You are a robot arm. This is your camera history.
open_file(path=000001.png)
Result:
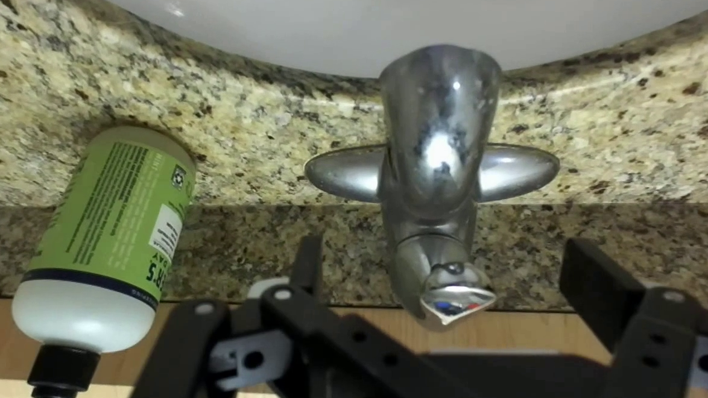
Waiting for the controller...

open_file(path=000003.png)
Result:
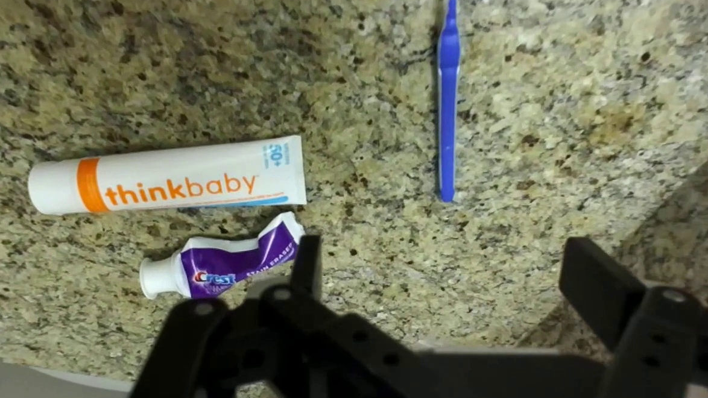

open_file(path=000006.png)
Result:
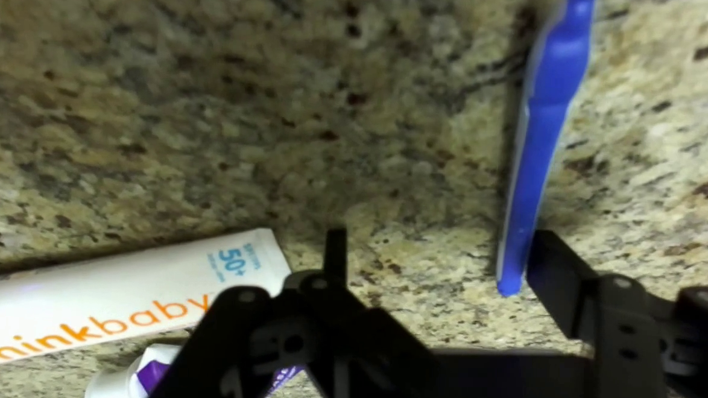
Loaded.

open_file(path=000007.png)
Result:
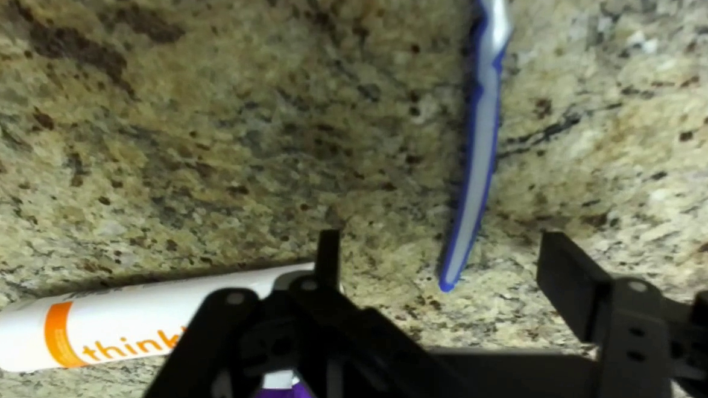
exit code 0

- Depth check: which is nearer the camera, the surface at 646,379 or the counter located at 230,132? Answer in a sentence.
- Out of the surface at 646,379 and the counter located at 230,132, closest to the camera is the surface at 646,379.
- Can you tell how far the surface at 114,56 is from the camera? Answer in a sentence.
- Relative to the camera, the surface at 114,56 sits at a depth of 13.8 centimetres.
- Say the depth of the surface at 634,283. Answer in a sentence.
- The surface at 634,283 appears at a camera distance of 12.0 centimetres.
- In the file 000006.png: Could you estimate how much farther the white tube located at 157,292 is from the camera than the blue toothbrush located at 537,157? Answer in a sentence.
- Seen from the camera, the white tube located at 157,292 lies further off than the blue toothbrush located at 537,157 by about 3.8 centimetres.
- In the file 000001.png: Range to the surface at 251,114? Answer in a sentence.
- Relative to the camera, the surface at 251,114 sits at a depth of 26.2 centimetres.
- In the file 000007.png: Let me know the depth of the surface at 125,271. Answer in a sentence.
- The range from the camera to the surface at 125,271 is 21.1 centimetres.
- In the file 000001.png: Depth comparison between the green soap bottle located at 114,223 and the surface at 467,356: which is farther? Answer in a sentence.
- Between the green soap bottle located at 114,223 and the surface at 467,356, the object deeper in the scene is the green soap bottle located at 114,223.
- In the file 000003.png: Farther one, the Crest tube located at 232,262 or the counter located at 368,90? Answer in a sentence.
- From the camera's viewpoint, the farther of the Crest tube located at 232,262 and the counter located at 368,90 is the Crest tube.
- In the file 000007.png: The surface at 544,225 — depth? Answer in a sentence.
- The camera is separated from the surface at 544,225 by 17.1 centimetres.
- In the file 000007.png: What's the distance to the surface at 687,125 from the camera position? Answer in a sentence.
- Along the camera's viewing axis, the surface at 687,125 is 13.7 centimetres out.
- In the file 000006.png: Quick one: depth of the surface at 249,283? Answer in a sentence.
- The distance between the lens and the surface at 249,283 is 17.1 centimetres.
